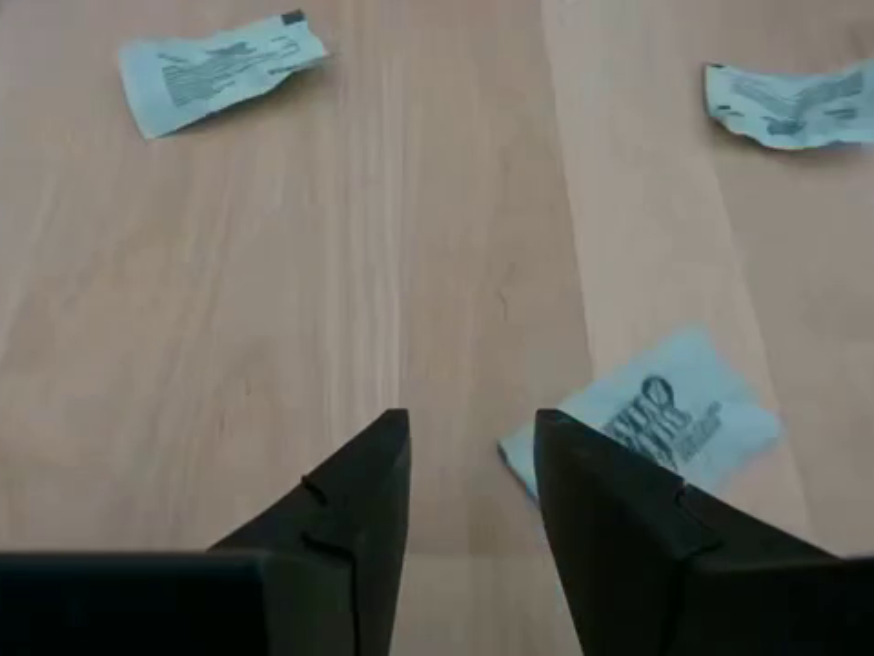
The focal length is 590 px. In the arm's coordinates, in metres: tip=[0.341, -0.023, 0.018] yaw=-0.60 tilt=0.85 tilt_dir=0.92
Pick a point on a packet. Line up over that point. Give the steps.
Packet: pixel (649, 423)
Where the gripper would land: (453, 470)
Gap right in the image ≈ 0.048 m
Gap up in the image ≈ 0.012 m
Image right, in the arm's axes = (cos(yaw), sin(yaw)) = (cos(-0.60), sin(-0.60)) = (0.825, -0.565)
Image up, in the arm's axes = (-sin(yaw), cos(yaw)) = (0.565, 0.825)
Move = gap right × image right + gap up × image up = 0.048 × (0.825, -0.565) + 0.012 × (0.565, 0.825) = (0.046, -0.017) m
New position = tip + move = (0.341, -0.023) + (0.046, -0.017) = (0.387, -0.040) m
Distance to move = √(0.046² + (-0.017)²) = 0.049 m
Lined up before moving (within 0.02 m)? 0.049 ≥ 0.02, so no
